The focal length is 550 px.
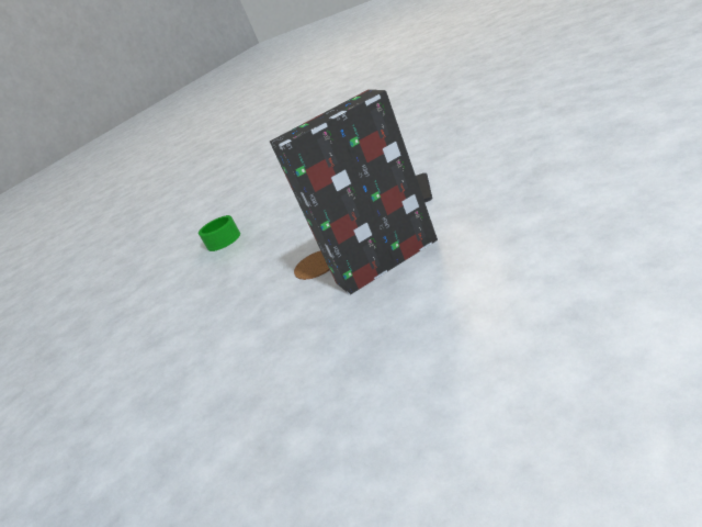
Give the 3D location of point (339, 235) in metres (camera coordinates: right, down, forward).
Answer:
(-0.019, -0.047, 0.917)

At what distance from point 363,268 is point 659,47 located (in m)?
1.050

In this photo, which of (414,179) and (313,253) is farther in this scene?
(313,253)

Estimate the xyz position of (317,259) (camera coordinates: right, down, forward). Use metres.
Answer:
(-0.068, -0.008, 1.116)

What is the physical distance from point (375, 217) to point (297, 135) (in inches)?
7.70

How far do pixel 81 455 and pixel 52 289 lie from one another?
89.6 centimetres

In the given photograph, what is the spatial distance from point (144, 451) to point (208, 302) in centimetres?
38.9

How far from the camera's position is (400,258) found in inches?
38.75

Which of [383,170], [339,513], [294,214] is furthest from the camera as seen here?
[294,214]

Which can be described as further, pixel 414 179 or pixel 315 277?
pixel 315 277

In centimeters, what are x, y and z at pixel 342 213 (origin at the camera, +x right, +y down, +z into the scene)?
(-1.4, -8.2, 90.7)

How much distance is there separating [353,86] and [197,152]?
0.750 meters

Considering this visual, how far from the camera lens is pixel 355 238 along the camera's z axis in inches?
36.70

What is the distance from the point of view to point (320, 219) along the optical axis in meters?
0.893

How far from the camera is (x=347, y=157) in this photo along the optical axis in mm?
880

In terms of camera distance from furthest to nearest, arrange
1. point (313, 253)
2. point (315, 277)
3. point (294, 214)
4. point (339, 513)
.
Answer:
1. point (294, 214)
2. point (313, 253)
3. point (315, 277)
4. point (339, 513)

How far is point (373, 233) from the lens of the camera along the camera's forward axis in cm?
94.4

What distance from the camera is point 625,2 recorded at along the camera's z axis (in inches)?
74.03

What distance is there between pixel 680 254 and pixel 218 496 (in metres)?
0.679

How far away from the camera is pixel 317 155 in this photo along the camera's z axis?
0.858 metres

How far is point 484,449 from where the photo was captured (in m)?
0.595

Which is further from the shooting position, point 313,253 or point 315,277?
point 313,253

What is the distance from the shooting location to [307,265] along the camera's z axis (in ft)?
3.647
